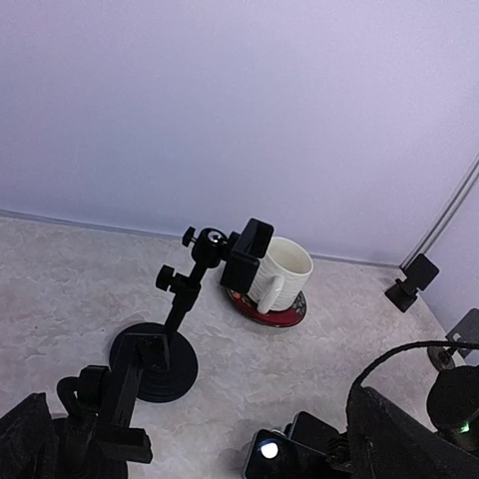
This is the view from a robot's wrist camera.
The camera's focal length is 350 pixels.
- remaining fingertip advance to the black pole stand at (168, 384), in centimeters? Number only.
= 21.7
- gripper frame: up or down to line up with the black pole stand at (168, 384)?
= down
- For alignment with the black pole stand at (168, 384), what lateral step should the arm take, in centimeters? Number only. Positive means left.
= 3.4
